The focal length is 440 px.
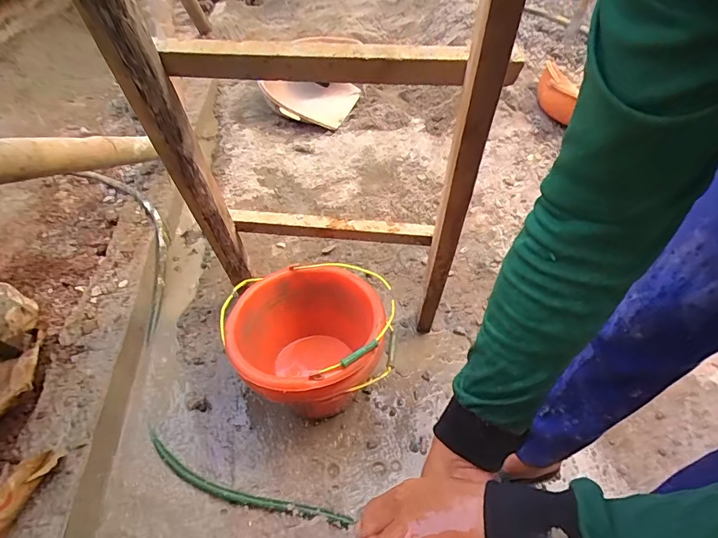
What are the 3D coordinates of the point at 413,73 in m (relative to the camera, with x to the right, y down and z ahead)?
(0.073, -0.259, 0.584)

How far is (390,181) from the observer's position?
1.542m

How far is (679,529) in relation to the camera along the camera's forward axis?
0.719 feet

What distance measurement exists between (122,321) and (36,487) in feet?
1.238

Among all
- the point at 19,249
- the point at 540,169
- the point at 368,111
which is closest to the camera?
the point at 19,249

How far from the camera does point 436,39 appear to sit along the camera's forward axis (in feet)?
7.527

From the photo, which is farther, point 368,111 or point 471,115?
point 368,111

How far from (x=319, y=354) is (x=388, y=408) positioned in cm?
19.9

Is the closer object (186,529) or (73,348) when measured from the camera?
(186,529)

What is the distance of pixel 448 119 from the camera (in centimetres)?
169.0

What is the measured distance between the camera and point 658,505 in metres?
0.233

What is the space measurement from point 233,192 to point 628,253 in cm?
133.5

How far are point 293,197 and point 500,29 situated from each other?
3.621 feet

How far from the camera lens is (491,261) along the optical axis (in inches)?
52.52

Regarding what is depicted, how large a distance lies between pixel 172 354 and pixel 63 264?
0.394 metres

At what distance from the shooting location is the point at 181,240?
1.354 m

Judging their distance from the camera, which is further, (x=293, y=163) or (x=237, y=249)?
(x=293, y=163)

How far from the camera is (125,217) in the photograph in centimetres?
128.2

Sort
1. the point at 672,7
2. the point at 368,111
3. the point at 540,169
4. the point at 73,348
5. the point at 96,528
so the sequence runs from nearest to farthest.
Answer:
1. the point at 672,7
2. the point at 96,528
3. the point at 73,348
4. the point at 540,169
5. the point at 368,111

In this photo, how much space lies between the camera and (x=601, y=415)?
70.4 cm

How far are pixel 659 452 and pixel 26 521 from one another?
1.227m

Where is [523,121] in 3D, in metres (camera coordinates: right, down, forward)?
(0.620, -0.555, 1.654)

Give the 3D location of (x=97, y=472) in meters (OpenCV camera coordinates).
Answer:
(-0.507, 0.394, 0.852)
